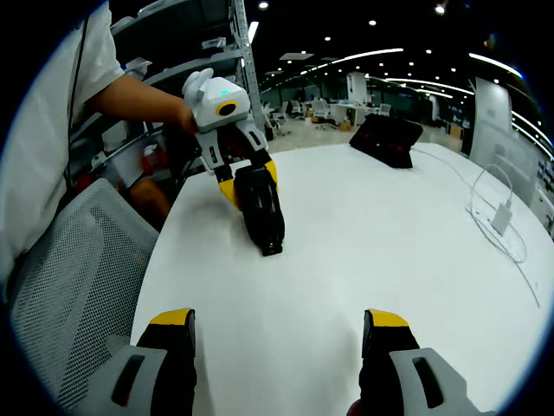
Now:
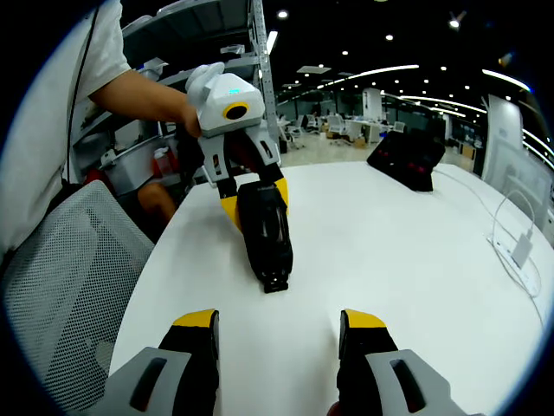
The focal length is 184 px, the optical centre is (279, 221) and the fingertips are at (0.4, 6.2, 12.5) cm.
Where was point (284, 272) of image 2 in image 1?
[278, 237]
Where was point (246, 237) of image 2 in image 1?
[244, 212]
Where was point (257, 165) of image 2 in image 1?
[248, 152]
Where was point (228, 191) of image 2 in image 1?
[225, 176]
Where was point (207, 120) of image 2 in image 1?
[202, 118]
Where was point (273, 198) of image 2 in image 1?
[264, 177]
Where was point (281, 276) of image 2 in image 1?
[276, 241]
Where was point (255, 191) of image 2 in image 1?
[249, 173]
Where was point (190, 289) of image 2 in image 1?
[198, 265]
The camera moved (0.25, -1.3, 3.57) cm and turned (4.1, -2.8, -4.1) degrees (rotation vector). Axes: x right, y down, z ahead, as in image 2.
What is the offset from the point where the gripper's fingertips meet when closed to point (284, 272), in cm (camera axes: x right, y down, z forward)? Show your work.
In image 1: (278, 237)
Lens distortion: small
With the camera's turn undone = (278, 237) rotated by (-4.1, 2.8, 4.1) degrees = (285, 251)
Disparity in y = 251 - 272 = -21 px
Pixels from centre = 251 - 221 = 30 px
Depth = (focal length * move down - pixels from centre * move ahead) / disparity = (184 * (-1.3) - 30 * 3.57) / (-21) = (-239.2 - 107.1) / (-21) = -346.3 / (-21) = 16.5 cm
Right of the camera = (x - centre x) * depth / focal length = (284 - 279) * 16.5 / 184 = 0.4 cm
Down from the camera = (y - centre y) * depth / focal length = (272 - 221) * 16.5 / 184 = 4.6 cm
From the fingertips = (right, down, depth) - fingertips = (0.4, 4.6, 16.5) - (0.4, 6.2, 12.5) = (0.0, -1.6, 4.0) cm
Is that point where the fingertips would close? no
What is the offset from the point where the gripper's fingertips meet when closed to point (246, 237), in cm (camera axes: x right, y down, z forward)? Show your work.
In image 1: (244, 212)
Lens distortion: too large to triangulate
Depth by eye: about 17.7 cm
Right of the camera = (x - centre x) * depth / focal length = (246 - 279) * 17.7 / 184 = -3.2 cm
Down from the camera = (y - centre y) * depth / focal length = (237 - 221) * 17.7 / 184 = 1.5 cm
From the fingertips = (right, down, depth) - fingertips = (-3.2, 1.5, 17.7) - (0.4, 6.2, 12.5) = (-3.6, -4.7, 5.2) cm
Is that point where the fingertips would close? no
